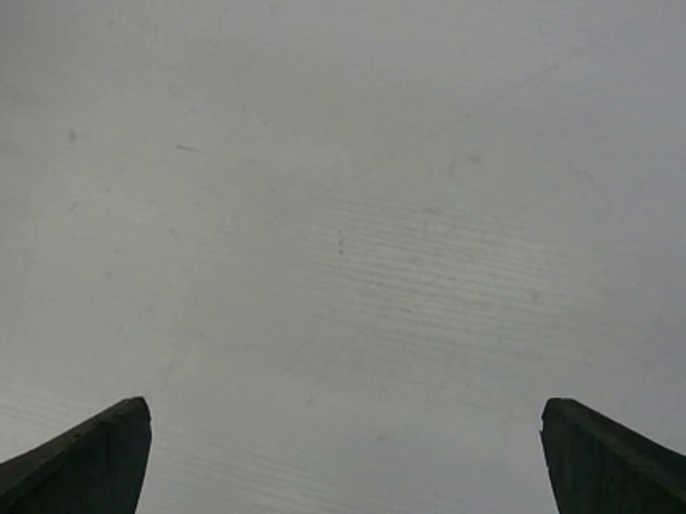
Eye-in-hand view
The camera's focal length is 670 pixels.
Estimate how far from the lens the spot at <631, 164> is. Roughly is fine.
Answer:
Roughly 33 cm.
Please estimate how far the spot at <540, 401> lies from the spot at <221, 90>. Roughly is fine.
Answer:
Around 23 cm, point to point.
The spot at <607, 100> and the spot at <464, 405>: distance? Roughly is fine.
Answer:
They're about 17 cm apart.
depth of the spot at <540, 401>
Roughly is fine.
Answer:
32 cm from the camera.
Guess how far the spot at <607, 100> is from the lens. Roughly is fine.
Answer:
34 cm or so.
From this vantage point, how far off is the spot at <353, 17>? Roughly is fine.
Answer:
The camera is 35 cm from the spot at <353, 17>.
